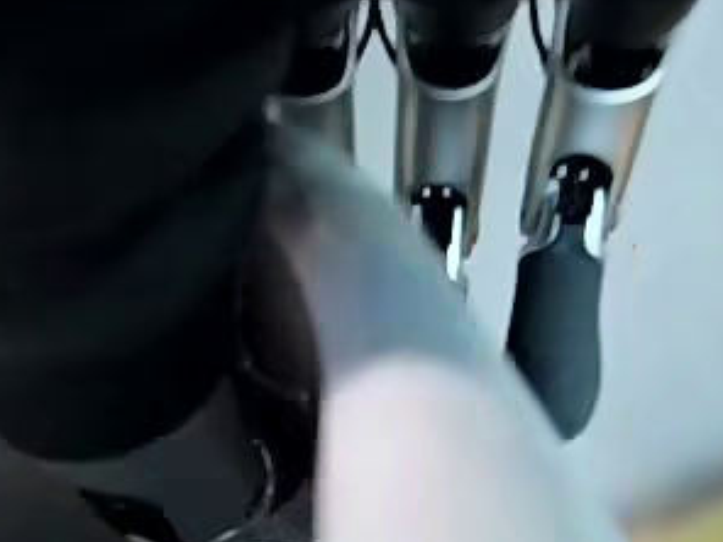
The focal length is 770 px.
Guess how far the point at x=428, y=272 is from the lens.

0.089 meters

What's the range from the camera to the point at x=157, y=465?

0.095 meters

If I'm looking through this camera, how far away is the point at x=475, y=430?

0.078 meters

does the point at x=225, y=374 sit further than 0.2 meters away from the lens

nope

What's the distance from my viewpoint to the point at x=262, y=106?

0.068 meters

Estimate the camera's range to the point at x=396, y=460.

0.076 meters

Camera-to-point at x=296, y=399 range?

0.097 meters

